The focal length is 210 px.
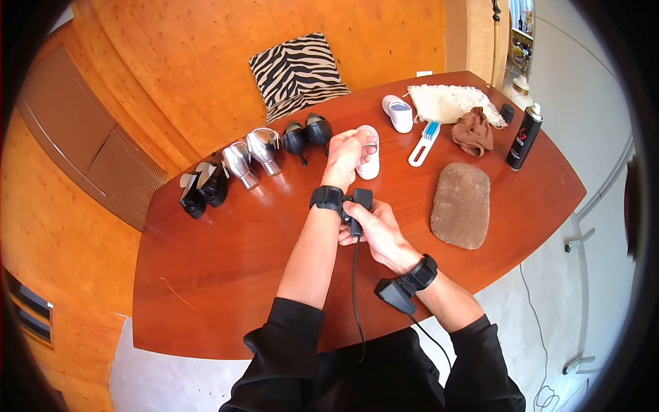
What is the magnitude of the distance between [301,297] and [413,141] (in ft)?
1.559

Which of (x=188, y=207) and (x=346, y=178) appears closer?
(x=346, y=178)

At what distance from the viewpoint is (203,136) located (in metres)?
1.761

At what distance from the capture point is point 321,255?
27.4 centimetres

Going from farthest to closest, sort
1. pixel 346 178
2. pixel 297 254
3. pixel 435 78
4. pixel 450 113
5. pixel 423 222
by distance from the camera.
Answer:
pixel 435 78 → pixel 450 113 → pixel 423 222 → pixel 346 178 → pixel 297 254

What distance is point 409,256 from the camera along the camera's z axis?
10.33 inches

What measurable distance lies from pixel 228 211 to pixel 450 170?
0.626m

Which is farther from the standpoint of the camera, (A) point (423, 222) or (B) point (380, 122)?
(B) point (380, 122)

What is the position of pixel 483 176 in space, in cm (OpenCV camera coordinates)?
(36.5, -7.1, 36.2)

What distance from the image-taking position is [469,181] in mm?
368

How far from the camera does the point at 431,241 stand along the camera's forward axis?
36.5cm

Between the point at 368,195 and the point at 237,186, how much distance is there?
0.473m

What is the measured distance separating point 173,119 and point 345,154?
200.6 centimetres

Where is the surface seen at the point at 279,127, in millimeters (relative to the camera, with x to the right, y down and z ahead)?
(-135, -272, 664)

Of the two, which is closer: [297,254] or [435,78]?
[297,254]

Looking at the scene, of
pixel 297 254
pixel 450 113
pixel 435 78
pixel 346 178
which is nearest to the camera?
pixel 297 254

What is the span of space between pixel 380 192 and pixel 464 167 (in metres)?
0.210

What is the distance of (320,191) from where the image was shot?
287mm

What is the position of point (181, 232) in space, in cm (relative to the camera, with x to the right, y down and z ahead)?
(-45.7, 8.1, 58.2)

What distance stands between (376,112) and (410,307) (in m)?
0.553

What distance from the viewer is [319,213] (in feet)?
0.948

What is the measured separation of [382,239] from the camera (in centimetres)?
26.8

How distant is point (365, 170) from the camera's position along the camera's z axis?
47.1cm
